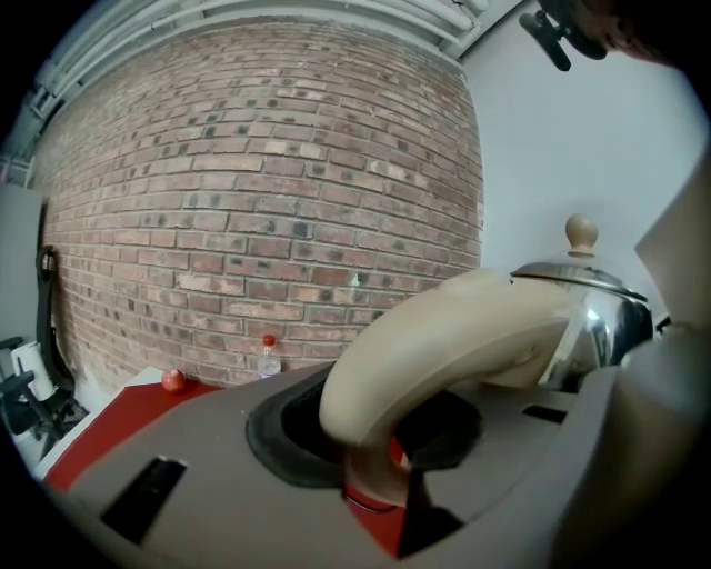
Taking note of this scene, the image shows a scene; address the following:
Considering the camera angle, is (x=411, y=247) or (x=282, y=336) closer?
(x=282, y=336)

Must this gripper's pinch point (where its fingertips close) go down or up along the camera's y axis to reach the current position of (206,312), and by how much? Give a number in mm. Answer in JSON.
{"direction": "down", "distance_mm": 38}

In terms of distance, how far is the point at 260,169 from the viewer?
373 mm

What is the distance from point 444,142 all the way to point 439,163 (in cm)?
12.2

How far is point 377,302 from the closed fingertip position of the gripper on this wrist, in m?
0.405

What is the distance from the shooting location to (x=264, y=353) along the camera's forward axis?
40.1 centimetres

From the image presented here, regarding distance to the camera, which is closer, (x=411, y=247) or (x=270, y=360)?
(x=270, y=360)

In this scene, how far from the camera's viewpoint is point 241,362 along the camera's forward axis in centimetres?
42.2

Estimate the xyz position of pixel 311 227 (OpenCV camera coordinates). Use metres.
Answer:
(-0.127, -0.147, 0.434)

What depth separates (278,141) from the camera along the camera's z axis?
37.1 cm

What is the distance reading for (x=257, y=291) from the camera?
41.7 centimetres

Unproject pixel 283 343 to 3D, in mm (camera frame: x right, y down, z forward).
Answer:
(-219, 185, 452)

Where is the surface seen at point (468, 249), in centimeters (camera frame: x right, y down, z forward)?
(43.5, -12.6, 58.8)

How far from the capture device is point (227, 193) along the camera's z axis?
1.176ft

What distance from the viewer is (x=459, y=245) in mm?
573

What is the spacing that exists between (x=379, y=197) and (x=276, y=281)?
38.6 cm

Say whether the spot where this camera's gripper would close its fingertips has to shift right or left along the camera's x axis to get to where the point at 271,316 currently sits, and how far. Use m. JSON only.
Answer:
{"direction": "left", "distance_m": 0.251}

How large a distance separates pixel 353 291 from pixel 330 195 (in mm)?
285

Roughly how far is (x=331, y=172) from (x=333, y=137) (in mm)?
125

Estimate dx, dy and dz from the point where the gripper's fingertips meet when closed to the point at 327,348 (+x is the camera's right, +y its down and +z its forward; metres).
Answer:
(-0.103, 0.153, 0.378)

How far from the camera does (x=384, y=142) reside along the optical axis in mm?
451

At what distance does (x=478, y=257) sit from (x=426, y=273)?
11.29 inches

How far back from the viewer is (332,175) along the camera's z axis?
428 mm

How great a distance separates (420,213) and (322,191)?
12.51 inches

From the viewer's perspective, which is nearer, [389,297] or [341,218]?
[341,218]
